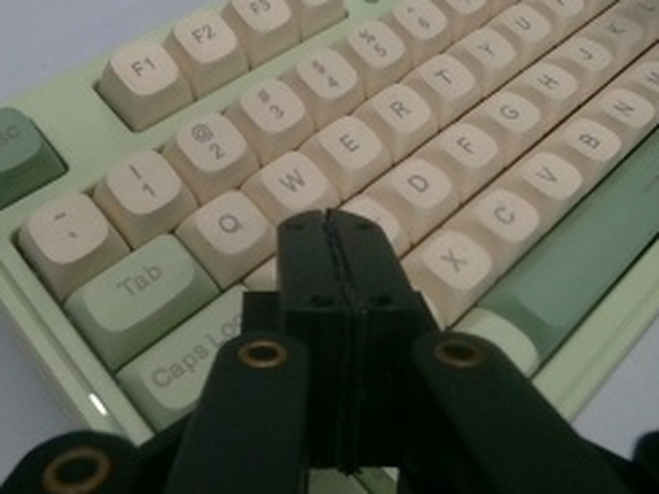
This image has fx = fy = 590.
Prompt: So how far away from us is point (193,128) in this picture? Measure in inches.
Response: About 5.3 in.

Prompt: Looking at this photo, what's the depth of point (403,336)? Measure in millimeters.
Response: About 76 mm.

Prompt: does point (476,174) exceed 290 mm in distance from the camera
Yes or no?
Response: No.

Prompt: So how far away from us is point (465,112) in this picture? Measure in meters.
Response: About 0.167 m.

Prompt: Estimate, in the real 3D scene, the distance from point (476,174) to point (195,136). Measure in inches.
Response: About 2.7 in.

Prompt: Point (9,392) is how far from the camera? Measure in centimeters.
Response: About 13.1 cm.

